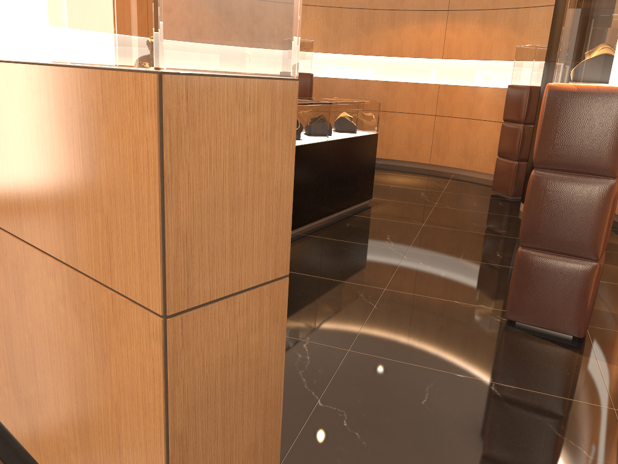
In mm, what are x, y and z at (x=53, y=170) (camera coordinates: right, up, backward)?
(-665, 161, -1392)

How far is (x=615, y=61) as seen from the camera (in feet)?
9.40

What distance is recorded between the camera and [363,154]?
20.0 feet

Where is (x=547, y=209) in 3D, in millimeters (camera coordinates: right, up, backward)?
(1403, 130, -3155)

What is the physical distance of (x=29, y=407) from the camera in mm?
1829

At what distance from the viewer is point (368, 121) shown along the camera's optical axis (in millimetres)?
6082

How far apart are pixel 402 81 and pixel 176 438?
8.75 meters

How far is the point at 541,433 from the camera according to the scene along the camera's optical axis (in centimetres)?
237

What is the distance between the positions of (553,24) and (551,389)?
480 centimetres

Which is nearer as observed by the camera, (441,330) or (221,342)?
(221,342)

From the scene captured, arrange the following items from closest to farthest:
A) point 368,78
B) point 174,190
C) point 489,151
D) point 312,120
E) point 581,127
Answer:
1. point 174,190
2. point 581,127
3. point 312,120
4. point 489,151
5. point 368,78

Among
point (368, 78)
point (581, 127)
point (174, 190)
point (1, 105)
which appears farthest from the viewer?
point (368, 78)

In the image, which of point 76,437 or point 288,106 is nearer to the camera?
point 288,106

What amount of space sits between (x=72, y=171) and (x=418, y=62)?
337 inches

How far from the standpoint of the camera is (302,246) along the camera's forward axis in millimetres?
4771

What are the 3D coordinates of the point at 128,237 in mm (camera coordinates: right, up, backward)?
(-407, -13, -1204)

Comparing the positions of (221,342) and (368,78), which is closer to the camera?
(221,342)

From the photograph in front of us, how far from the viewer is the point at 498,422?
7.99ft

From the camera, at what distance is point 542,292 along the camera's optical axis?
129 inches

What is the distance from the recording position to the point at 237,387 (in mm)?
1403

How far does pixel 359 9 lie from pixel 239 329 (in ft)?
28.7

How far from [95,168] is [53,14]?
14.9 inches
